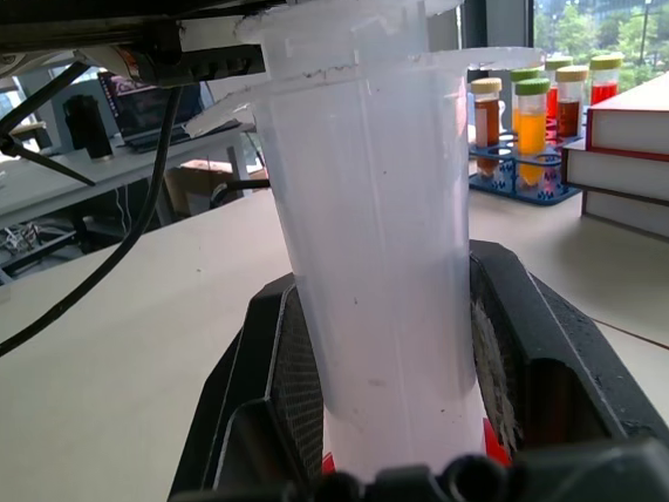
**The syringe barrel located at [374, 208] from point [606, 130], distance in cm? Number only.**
36.7

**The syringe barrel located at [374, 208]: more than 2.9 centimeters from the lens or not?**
Yep.

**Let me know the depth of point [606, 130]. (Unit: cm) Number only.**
36.0

